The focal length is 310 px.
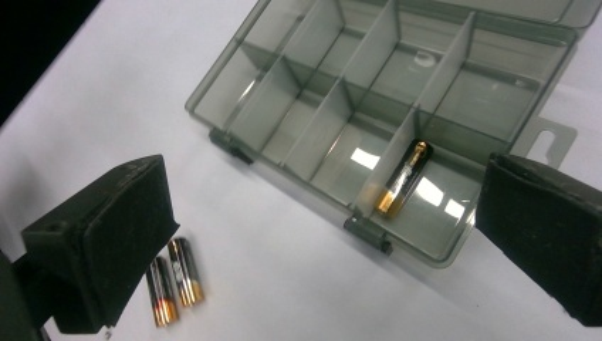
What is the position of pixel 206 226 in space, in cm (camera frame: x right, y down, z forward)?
(-7.1, 4.3, 23.4)

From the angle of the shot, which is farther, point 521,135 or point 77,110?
point 77,110

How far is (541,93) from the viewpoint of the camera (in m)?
0.14

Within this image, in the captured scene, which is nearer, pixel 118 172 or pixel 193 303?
pixel 118 172

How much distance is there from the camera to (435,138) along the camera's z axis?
181 millimetres

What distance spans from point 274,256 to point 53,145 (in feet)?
1.00

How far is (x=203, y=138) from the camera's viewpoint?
0.869 ft

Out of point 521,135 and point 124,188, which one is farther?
point 521,135

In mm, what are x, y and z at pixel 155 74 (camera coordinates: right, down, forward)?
(-149, -99, 317)

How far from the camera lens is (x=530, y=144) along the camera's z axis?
14.1 cm

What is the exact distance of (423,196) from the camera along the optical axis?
184 millimetres

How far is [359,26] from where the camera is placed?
0.24 metres

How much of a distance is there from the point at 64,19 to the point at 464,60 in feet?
1.66

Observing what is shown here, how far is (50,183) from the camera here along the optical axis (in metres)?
0.32

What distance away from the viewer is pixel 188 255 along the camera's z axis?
0.732ft

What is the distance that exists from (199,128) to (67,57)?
0.27 meters

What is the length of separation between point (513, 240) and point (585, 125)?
0.14m
